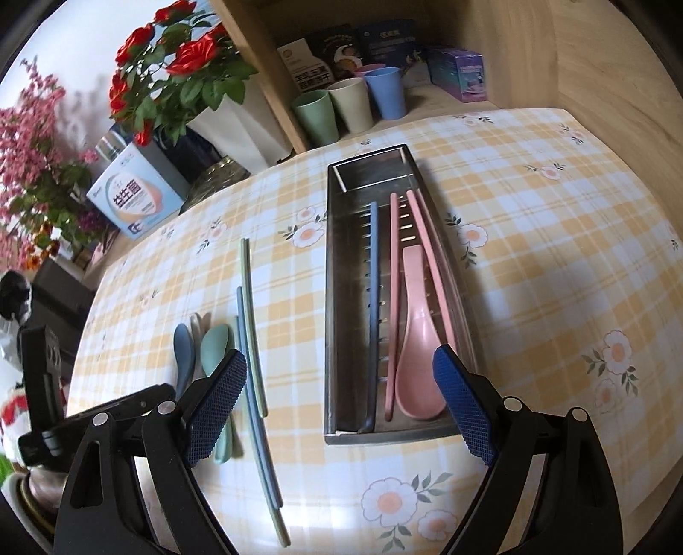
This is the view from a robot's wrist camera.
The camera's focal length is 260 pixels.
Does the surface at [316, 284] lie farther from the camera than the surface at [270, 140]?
no
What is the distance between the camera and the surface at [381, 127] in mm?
434 mm
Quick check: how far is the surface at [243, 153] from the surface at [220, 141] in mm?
53 mm
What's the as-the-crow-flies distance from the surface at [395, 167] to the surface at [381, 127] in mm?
219 mm
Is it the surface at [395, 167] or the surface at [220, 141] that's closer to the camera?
the surface at [395, 167]
